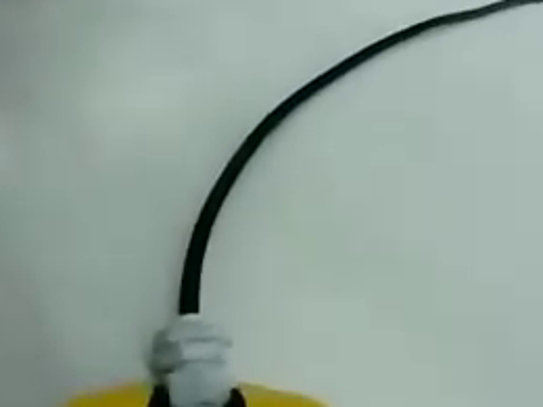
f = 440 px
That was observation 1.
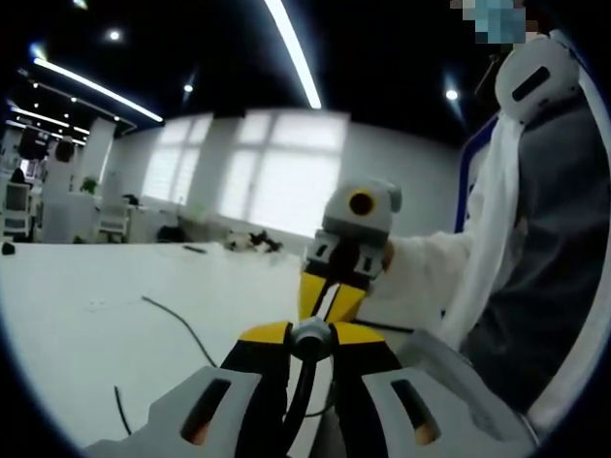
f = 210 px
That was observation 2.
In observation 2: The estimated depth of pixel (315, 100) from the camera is 2076 millimeters.
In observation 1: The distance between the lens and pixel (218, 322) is 141 millimeters.
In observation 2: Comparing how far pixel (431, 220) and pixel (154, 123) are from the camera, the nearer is pixel (431, 220).
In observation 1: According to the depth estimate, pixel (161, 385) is 123 millimeters from the camera.
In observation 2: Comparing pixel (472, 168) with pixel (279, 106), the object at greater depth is pixel (279, 106).
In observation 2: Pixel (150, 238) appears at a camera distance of 1368 millimeters.
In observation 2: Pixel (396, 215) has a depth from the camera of 2209 millimeters.
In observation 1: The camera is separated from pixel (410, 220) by 169 millimeters.
